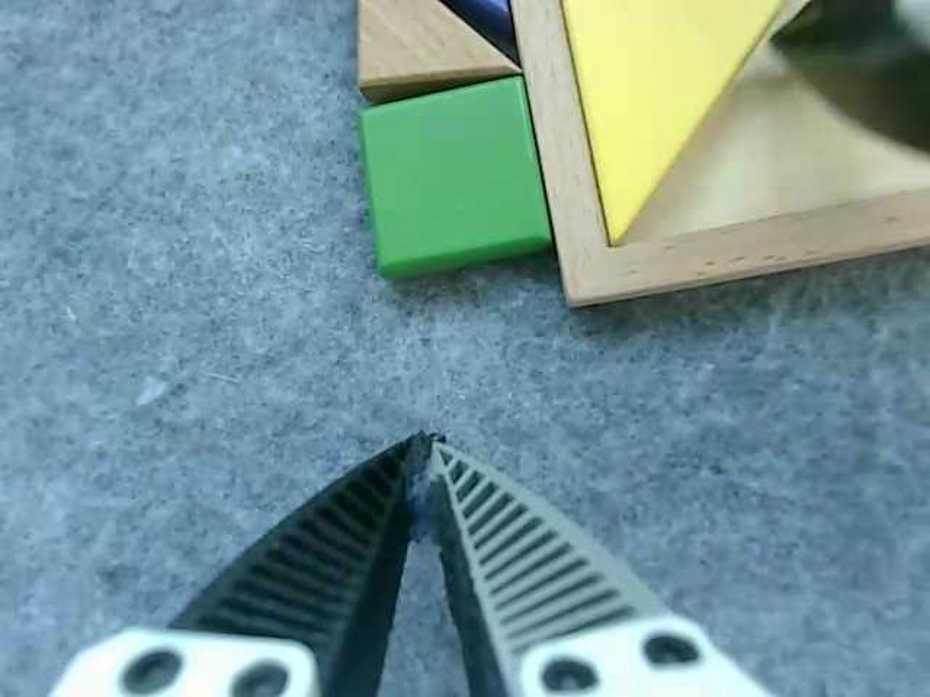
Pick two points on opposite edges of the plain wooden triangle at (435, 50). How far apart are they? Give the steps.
Real size ≈ 2.8 cm
Endpoints: (358, 50), (497, 50)
Apparent size = 497 - 358 = 139 px
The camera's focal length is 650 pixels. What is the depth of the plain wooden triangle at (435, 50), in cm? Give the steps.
Distance from the camera = focal length · real size / apparent size = 650 · 2.8 / 139 = 13.1 cm
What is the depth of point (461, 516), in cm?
10.2
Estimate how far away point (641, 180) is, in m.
0.123
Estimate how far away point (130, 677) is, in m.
0.070
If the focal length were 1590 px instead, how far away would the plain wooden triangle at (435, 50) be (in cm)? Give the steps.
Distance from the camera = focal length · real size / apparent size = 1590 · 2.8 / 139 = 32.0 cm
